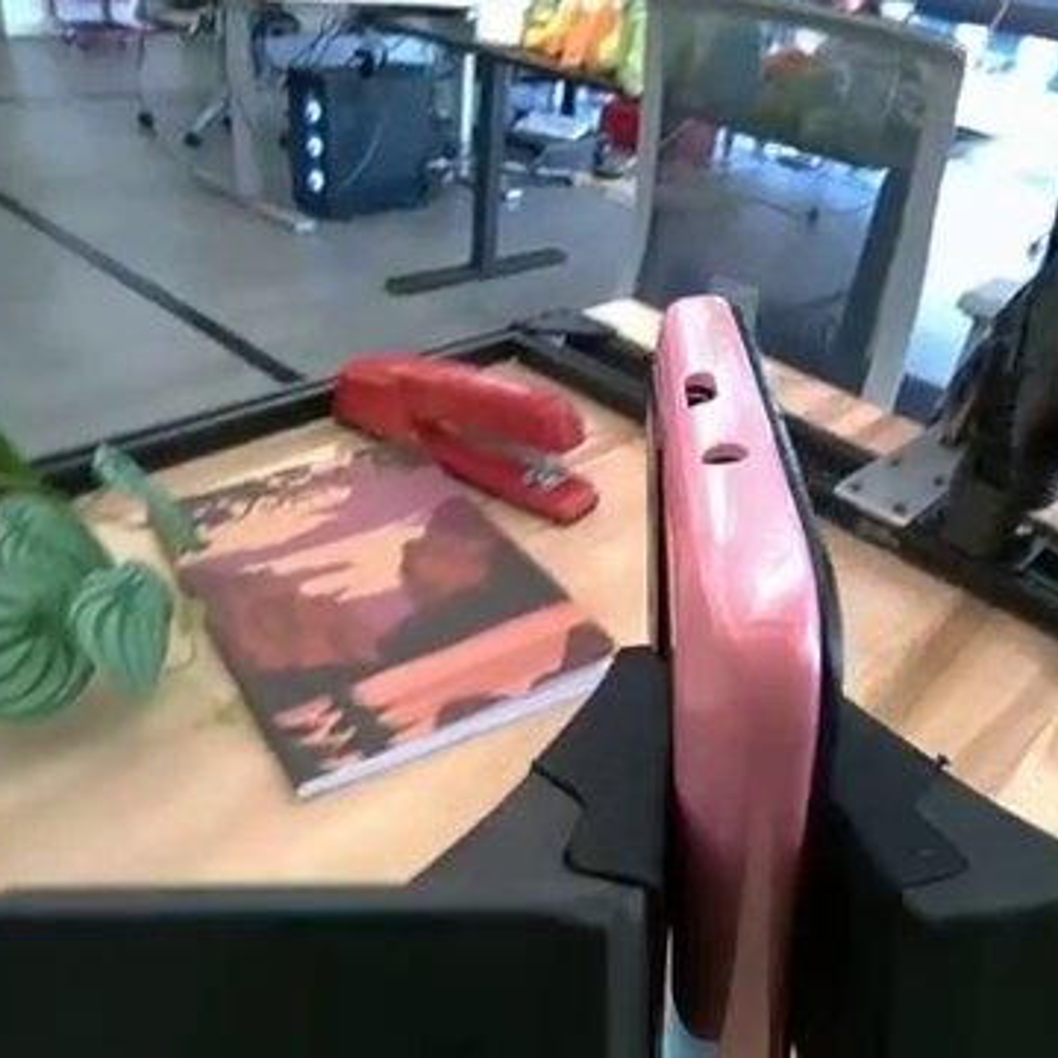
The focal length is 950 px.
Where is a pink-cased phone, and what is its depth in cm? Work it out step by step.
Position in the image: (733, 568)
Opposite edges: (672, 680), (822, 672)
Apparent span = √((822 - 672)² + (680 - 672)²) = 150 px
Physical span ≈ 1.2 cm
Depth = focal length · physical span / apparent span = 950 · 1.2 / 150 = 7.6 cm
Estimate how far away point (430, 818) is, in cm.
36.6
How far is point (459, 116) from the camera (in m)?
3.726
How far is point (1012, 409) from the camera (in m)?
0.513
